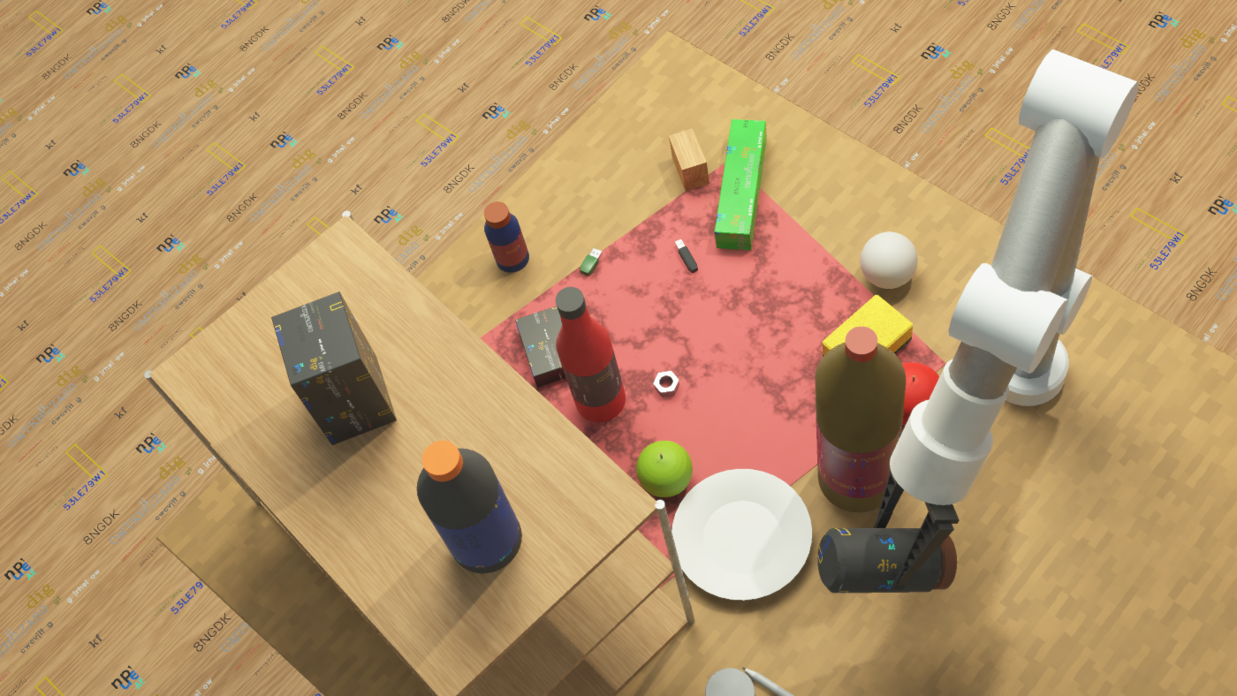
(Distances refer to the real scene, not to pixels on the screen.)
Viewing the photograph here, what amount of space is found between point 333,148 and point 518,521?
164.0cm

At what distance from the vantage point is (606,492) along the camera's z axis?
1.327 metres

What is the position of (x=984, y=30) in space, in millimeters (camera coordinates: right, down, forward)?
(677, -587, 2734)

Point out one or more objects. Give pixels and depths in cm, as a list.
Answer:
- USB stick (590, 262): 181.8 cm
- plug (686, 256): 180.5 cm

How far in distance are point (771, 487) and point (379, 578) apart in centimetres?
50.4

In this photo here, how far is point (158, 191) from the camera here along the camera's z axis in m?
2.803

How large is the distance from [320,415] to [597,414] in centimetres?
44.3

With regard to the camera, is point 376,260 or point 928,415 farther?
point 376,260

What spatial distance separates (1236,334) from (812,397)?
1024 mm

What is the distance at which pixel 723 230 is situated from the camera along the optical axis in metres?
1.784

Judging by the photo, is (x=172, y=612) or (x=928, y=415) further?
(x=172, y=612)

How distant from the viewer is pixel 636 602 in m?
1.439

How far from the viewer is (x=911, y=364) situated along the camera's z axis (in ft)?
5.384

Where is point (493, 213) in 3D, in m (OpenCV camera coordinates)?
(-0.149, -0.160, 1.761)

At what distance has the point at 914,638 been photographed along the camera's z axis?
1554 millimetres

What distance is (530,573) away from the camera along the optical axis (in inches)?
51.14

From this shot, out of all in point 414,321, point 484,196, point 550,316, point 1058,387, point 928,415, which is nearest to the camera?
point 928,415

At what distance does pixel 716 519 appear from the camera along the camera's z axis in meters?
1.640
